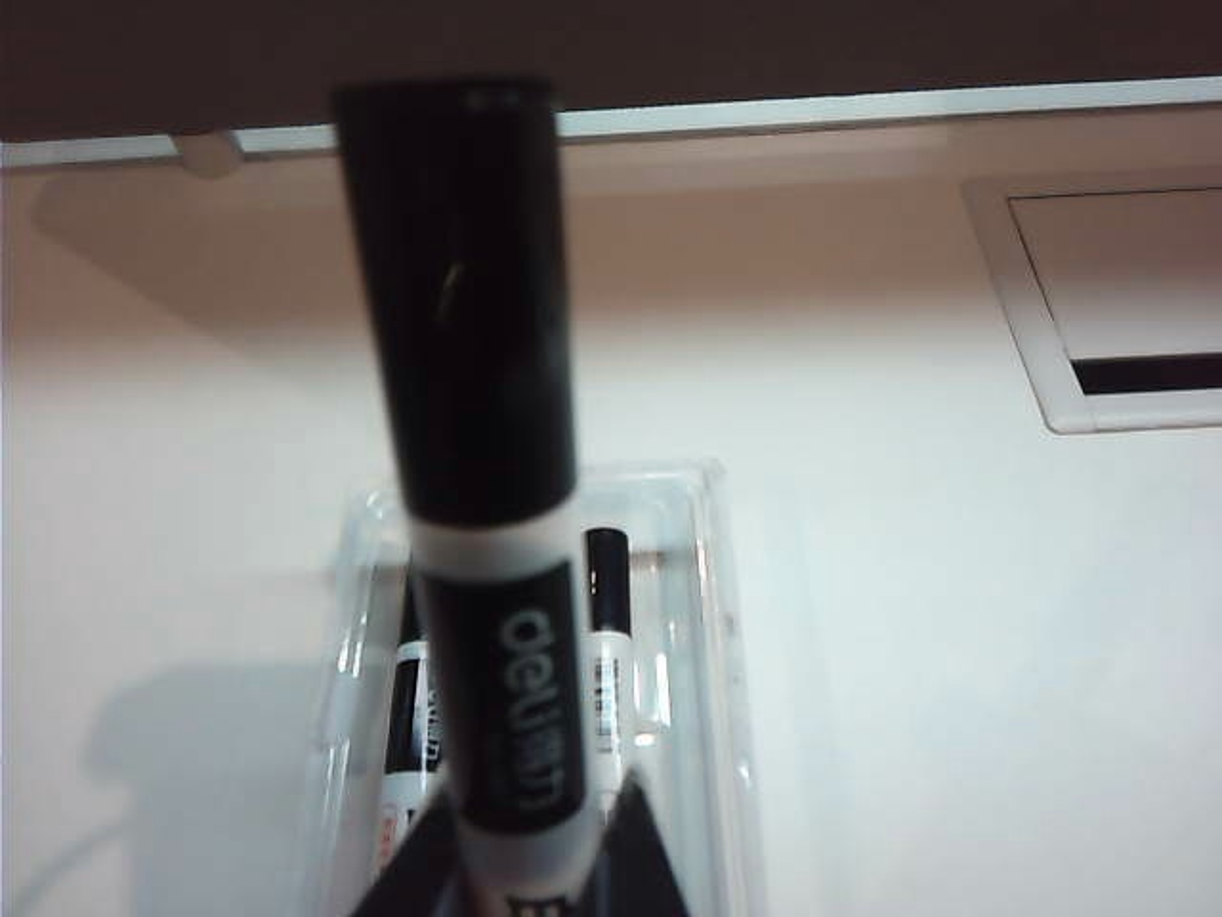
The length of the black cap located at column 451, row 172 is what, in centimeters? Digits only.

2.9

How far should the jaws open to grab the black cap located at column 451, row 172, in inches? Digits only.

0.5

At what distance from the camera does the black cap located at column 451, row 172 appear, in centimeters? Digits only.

5.1

